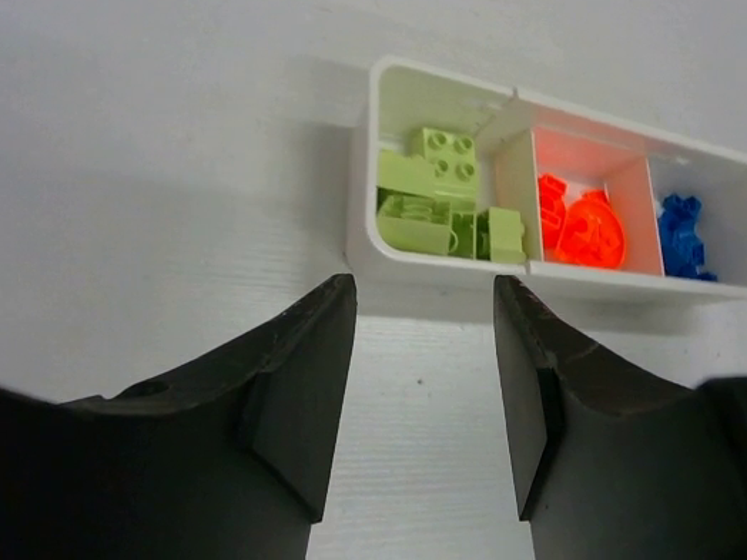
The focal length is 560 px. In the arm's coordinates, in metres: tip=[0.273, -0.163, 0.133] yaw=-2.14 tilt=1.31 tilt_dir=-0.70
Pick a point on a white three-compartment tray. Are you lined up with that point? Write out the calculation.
White three-compartment tray: pixel (528, 133)
Spot straight below the gripper: (313, 358)
Gap right in the picture ≈ 0.097 m
Gap up in the picture ≈ 0.124 m
Picture right, in the arm's axes = (cos(yaw), sin(yaw)) = (cos(-2.14), sin(-2.14)) = (-0.539, -0.842)
Picture up, in the arm's axes = (-sin(yaw), cos(yaw)) = (0.842, -0.539)
Move = gap right · picture right + gap up · picture up = 0.097 · (-0.539, -0.842) + 0.124 · (0.842, -0.539) = (0.052, -0.149) m
Goal = tip + move = (0.273, -0.163) + (0.052, -0.149) = (0.325, -0.312) m
Length of the move = √(0.052² + (-0.149)²) = 0.158 m
Lined up (within 0.02 m)? 0.158 ≥ 0.02, so no
